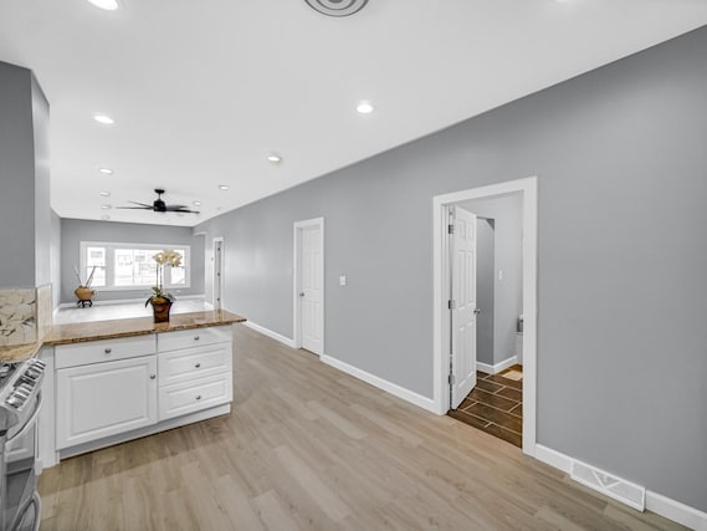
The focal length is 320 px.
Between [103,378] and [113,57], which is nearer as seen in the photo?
[113,57]

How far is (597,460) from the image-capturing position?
1.99m

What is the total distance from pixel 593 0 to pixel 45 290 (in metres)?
3.82

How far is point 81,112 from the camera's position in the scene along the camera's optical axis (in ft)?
9.31

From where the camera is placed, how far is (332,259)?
440 cm

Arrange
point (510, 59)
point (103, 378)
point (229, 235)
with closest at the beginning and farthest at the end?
point (510, 59)
point (103, 378)
point (229, 235)

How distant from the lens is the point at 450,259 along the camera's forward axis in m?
3.00

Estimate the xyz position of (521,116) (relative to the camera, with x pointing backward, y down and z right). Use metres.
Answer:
(-2.37, -1.12, 1.26)

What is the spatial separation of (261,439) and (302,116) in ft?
8.82

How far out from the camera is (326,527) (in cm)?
176

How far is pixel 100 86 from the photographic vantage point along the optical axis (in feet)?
7.88

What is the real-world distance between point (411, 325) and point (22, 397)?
2.70 meters

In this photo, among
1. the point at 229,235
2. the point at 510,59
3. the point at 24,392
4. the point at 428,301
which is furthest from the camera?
the point at 229,235

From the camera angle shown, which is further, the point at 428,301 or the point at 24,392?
the point at 428,301

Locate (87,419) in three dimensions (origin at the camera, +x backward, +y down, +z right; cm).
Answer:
(-243, 111, -191)

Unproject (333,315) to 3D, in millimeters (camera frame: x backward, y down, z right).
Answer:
(-4386, 671, -257)

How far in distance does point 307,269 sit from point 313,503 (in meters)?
3.49

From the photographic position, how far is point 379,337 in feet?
11.9

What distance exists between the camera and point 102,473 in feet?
7.41

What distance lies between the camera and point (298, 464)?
7.58ft

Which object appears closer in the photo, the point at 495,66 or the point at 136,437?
the point at 495,66

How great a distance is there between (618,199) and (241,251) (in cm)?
681

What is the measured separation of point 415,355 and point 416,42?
258 cm
